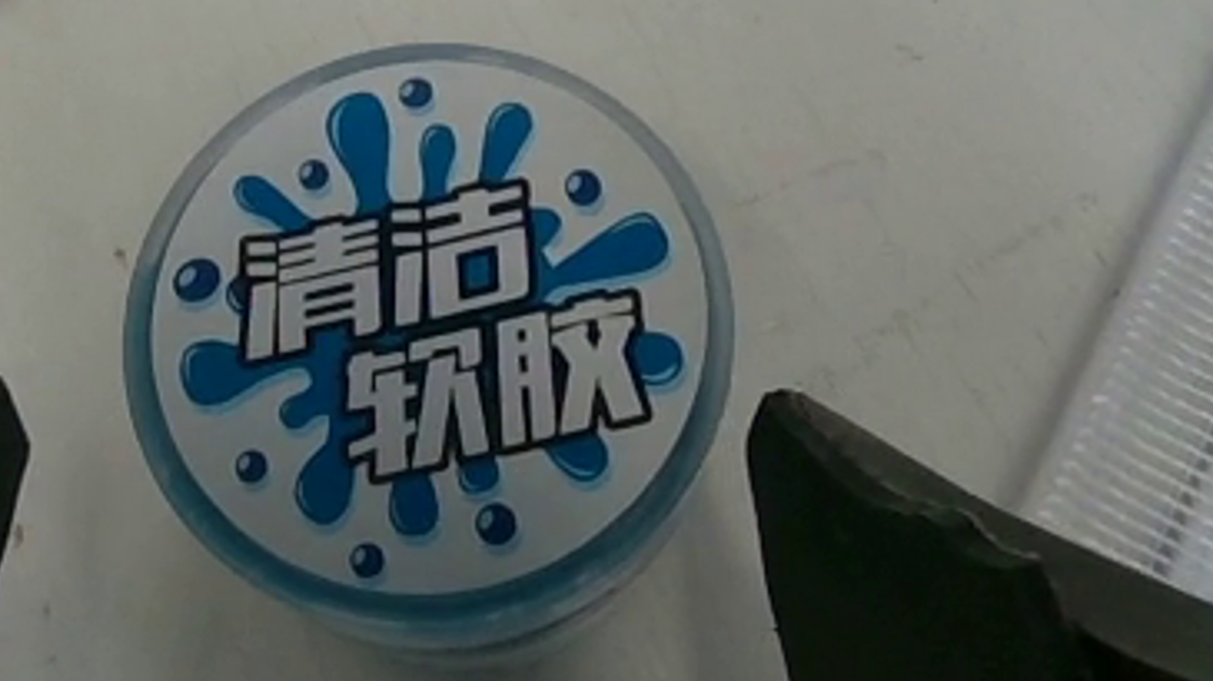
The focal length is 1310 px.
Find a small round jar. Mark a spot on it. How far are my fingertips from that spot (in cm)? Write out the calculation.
Where the fingertips would meet: at (381, 420), depth ≈ 14.9 cm
Small round jar: at (430, 297), depth ≈ 13.9 cm
Forward = object depth - fingertip depth = 13.9 - 14.9 = -1.0 cm
Right of the fingertips ≈ 0.6 cm
Down from the fingertips ≈ -1.4 cm
Straight-line distance = sqrt(forward^2 + right^2 + down^2) = sqrt((-1.0)^2 + 0.6^2 + (-1.4)^2) = 1.8 cm
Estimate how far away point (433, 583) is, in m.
0.128
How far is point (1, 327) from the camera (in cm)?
21.3
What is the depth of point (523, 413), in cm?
13.3
